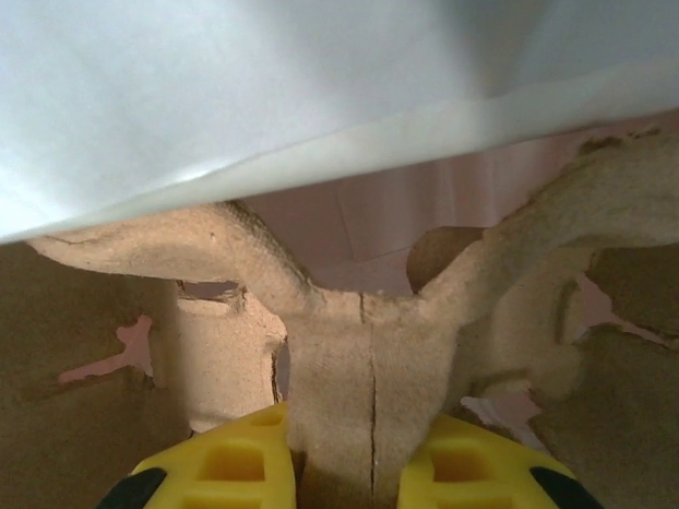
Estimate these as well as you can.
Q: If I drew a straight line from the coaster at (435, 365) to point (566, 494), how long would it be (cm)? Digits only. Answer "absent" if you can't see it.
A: absent
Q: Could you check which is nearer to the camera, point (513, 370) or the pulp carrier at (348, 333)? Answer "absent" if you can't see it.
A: pulp carrier at (348, 333)
